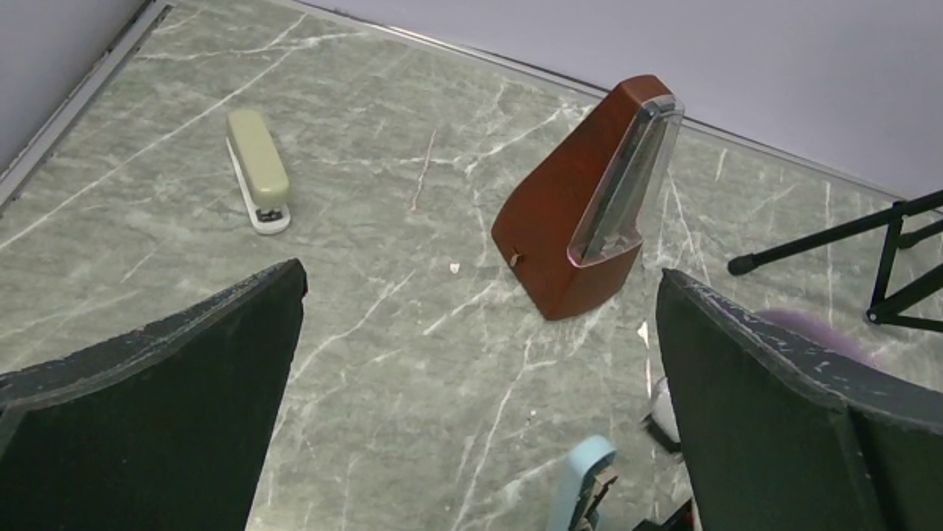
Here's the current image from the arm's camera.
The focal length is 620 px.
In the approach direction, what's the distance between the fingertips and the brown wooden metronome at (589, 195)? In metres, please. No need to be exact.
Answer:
0.21
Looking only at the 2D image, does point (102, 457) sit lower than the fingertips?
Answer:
yes
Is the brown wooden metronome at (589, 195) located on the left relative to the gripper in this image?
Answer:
no
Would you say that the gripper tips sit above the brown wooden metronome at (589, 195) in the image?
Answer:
no
